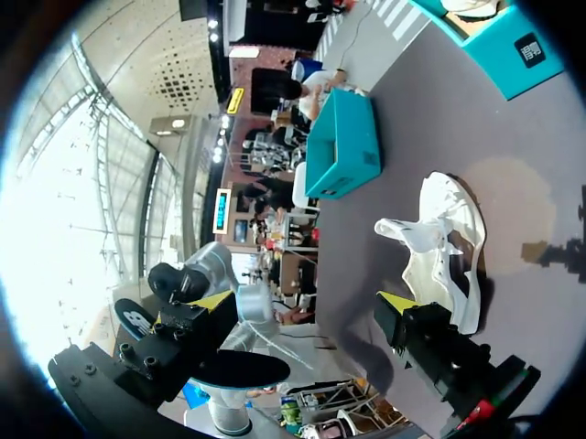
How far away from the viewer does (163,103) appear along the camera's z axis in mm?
4531

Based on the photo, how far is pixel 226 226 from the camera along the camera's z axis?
6.642 meters

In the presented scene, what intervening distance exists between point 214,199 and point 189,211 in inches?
42.60

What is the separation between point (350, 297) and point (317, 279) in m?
0.411

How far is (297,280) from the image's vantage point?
9.027 ft

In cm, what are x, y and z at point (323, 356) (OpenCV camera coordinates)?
(9.5, 70.4, 85.8)

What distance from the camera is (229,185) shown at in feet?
21.832

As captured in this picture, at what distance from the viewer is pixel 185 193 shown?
595.1 cm

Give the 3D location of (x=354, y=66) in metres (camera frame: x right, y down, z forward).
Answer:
(0.762, -2.482, 2.182)

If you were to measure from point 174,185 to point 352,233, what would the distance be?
7034 mm

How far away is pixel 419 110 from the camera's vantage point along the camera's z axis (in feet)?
1.101

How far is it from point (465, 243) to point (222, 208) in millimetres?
7269

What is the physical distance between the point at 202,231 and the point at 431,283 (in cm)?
740.9

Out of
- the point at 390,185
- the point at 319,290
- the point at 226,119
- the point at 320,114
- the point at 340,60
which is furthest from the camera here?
the point at 226,119

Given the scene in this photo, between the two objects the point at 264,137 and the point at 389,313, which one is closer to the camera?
the point at 389,313

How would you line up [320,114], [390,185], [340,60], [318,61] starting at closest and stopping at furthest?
[390,185] < [320,114] < [318,61] < [340,60]

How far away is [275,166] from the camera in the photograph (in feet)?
17.581

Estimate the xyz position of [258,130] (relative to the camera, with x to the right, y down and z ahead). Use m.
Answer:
(-1.652, -3.309, 6.022)

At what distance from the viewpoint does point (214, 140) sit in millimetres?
5921

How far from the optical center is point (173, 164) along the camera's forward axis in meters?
5.596

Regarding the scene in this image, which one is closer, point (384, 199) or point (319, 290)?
point (384, 199)

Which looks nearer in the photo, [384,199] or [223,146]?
[384,199]

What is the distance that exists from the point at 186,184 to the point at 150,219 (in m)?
1.869
